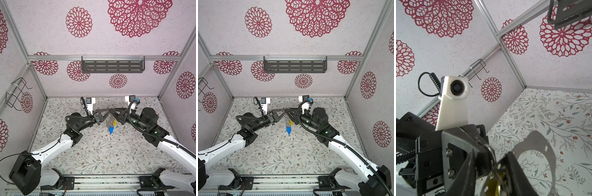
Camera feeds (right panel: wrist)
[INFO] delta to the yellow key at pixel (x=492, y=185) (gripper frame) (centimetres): right: 0.1; down: 1.2; back: 1.4
